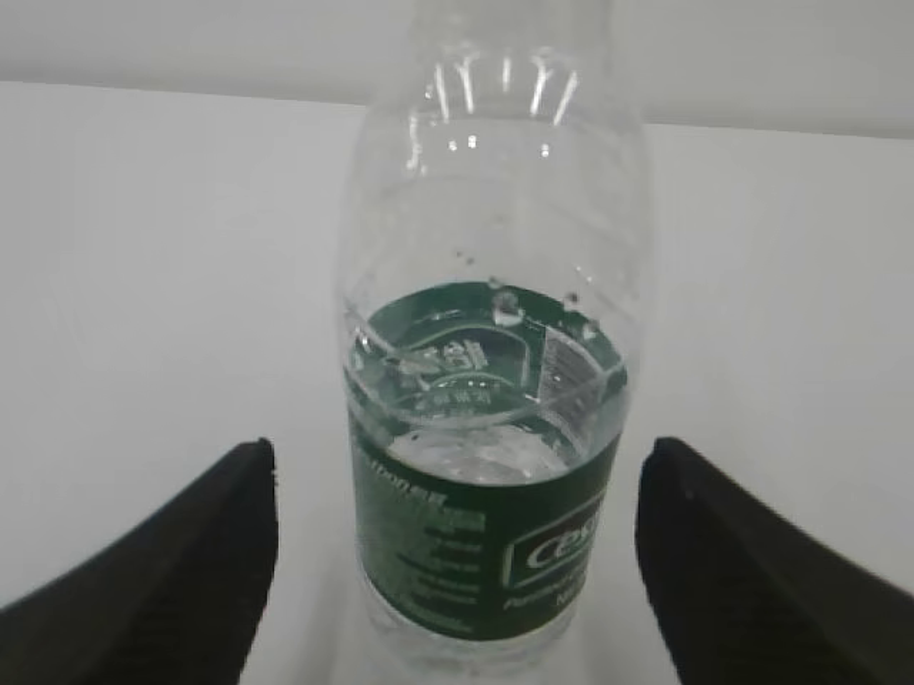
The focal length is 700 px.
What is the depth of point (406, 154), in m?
0.390
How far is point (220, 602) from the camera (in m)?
0.093
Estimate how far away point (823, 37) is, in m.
0.406
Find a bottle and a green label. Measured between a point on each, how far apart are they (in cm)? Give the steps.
Bottle: pixel (493, 267), depth ~ 30.9 cm
Green label: pixel (477, 560), depth ~ 13.6 cm
Gap across the image ~ 7.0 cm
Depth gap = 30.9 - 13.6 = 17.3 cm
Total distance = sqrt(gap across the image**2 + depth gap**2) = sqrt(7.0**2 + 17.3**2) = 18.7 cm
